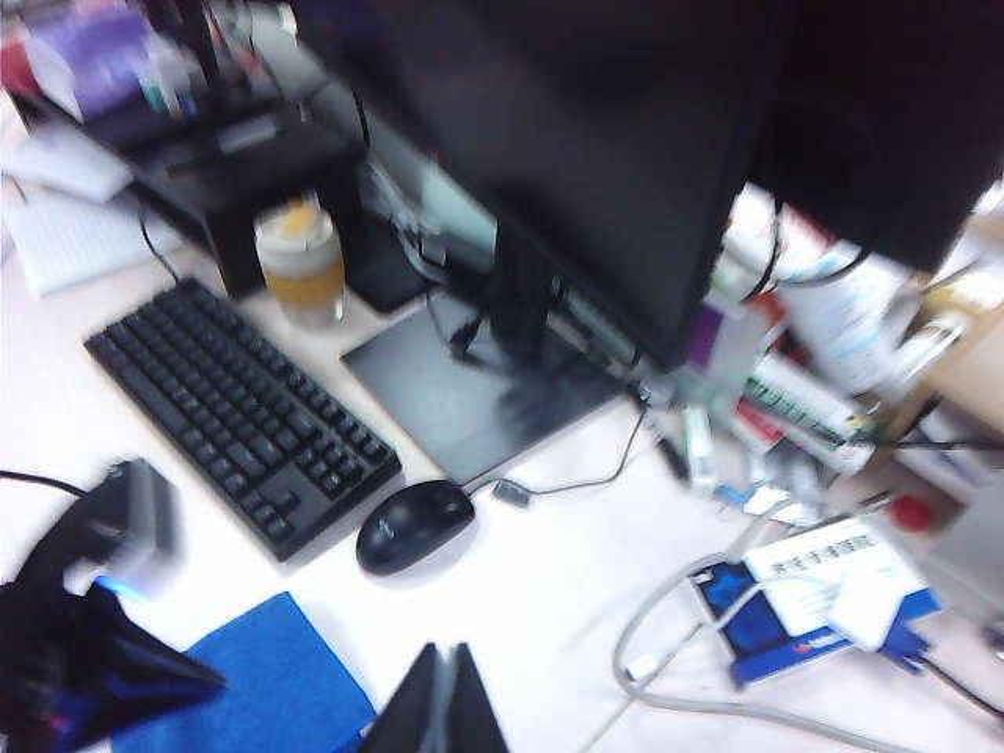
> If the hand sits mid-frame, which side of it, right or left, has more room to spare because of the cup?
right
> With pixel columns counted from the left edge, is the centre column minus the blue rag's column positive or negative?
positive
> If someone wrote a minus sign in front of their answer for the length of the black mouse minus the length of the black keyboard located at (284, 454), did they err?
no
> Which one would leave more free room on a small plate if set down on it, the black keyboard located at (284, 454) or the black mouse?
the black mouse
